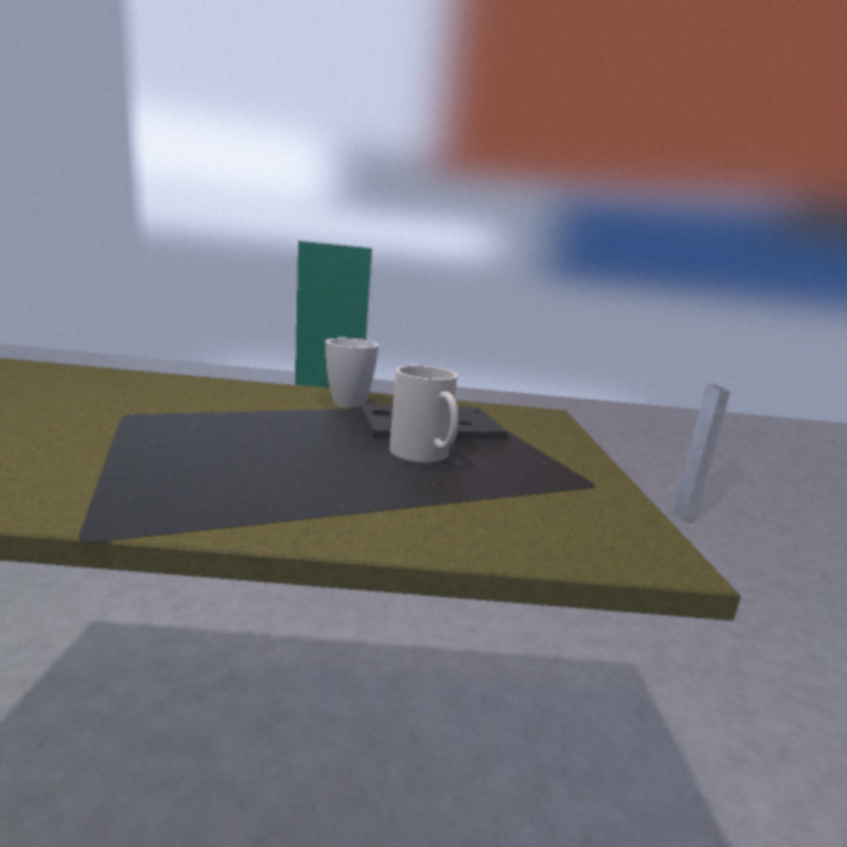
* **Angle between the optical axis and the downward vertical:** 73°
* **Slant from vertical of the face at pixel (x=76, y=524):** 88°
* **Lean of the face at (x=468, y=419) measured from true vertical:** 89°
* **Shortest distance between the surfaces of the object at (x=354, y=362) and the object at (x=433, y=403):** 15.5 centimeters
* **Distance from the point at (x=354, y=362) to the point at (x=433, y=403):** 23.8 centimeters
